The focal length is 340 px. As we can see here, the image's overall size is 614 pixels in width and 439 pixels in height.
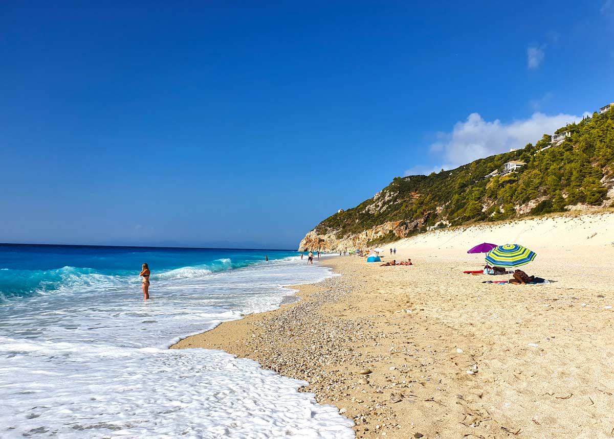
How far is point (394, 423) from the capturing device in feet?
12.4

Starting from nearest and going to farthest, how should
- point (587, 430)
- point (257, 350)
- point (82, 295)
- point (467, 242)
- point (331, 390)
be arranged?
1. point (587, 430)
2. point (331, 390)
3. point (257, 350)
4. point (82, 295)
5. point (467, 242)

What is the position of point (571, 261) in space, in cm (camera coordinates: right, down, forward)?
(1756, 279, 2228)

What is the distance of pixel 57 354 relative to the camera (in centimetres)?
657

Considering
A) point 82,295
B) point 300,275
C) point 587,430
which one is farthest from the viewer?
point 300,275

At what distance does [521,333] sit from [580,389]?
2557 mm

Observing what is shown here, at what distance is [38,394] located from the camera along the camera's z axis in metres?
4.68

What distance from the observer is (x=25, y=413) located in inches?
163

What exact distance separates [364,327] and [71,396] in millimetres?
5820

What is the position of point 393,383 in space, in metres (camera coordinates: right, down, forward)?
(1.25, 2.36, 4.84)

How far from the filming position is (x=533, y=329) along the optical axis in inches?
271

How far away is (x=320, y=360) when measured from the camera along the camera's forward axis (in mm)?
5969

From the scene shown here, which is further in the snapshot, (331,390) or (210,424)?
(331,390)

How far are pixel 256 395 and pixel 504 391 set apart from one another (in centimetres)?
332

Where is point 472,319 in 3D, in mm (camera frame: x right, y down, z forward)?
(4025, 2446, 8180)

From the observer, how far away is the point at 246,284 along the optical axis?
66.0ft

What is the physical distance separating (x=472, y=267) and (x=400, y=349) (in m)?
20.0

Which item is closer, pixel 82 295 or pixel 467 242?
pixel 82 295

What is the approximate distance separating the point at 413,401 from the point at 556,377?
2151 millimetres

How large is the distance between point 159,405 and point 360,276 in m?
19.3

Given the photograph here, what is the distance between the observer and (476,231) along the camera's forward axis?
47.9m

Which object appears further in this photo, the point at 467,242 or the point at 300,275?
the point at 467,242

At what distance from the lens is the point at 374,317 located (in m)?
9.25
